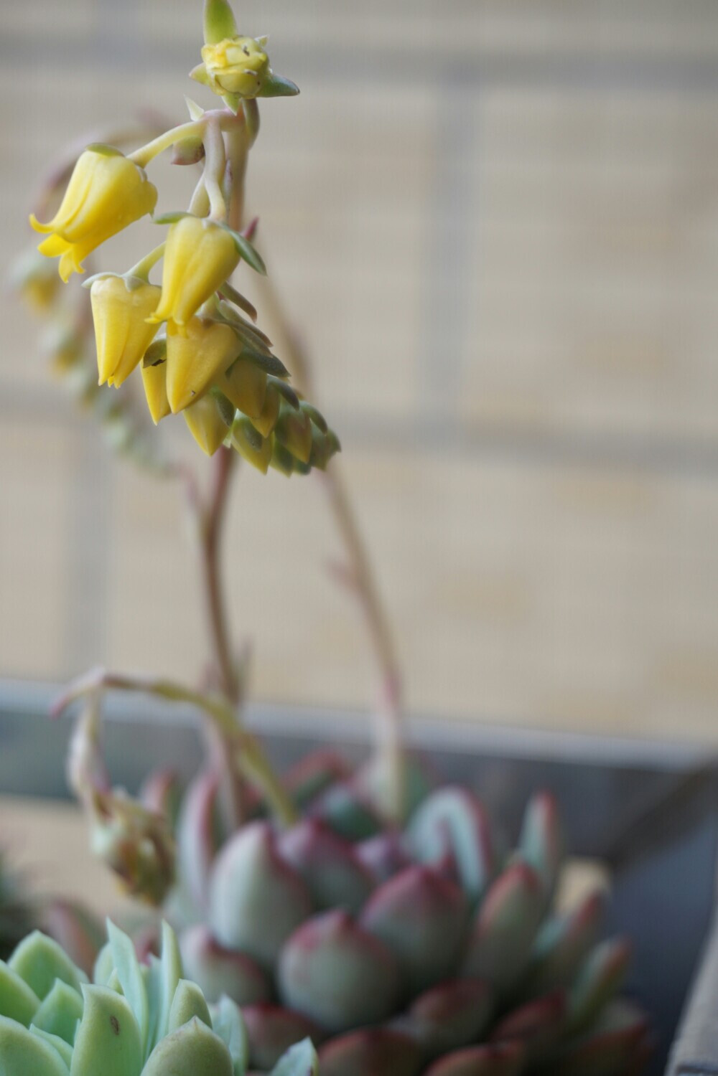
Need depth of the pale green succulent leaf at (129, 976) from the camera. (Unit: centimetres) 20
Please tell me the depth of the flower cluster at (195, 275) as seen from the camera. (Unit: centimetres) 16
